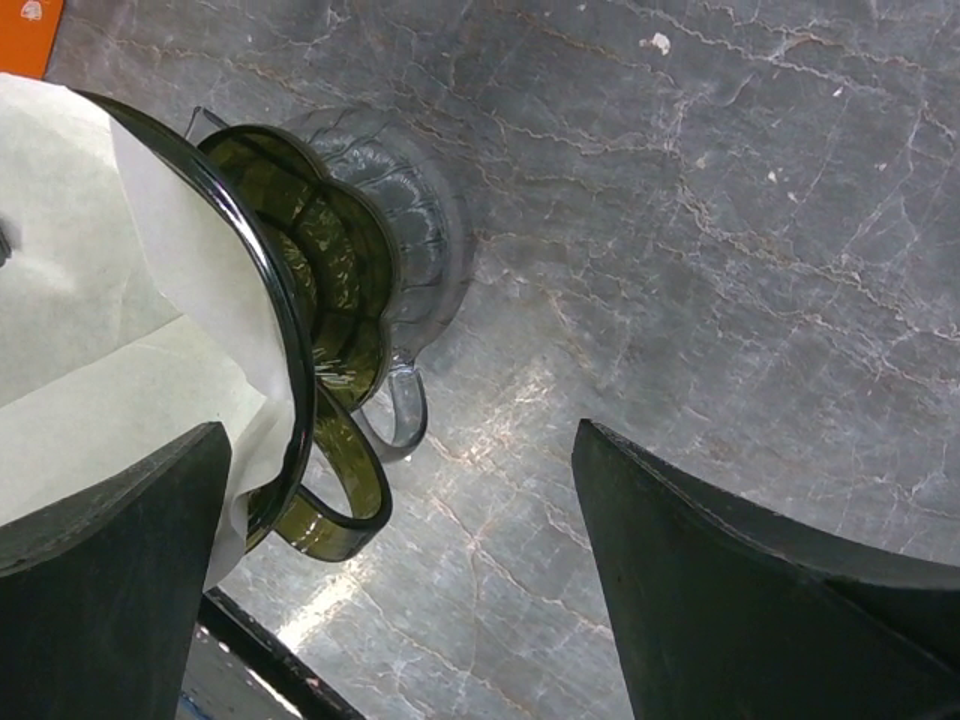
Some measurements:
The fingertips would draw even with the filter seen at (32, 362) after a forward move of 15 mm.
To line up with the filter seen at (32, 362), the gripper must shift left.
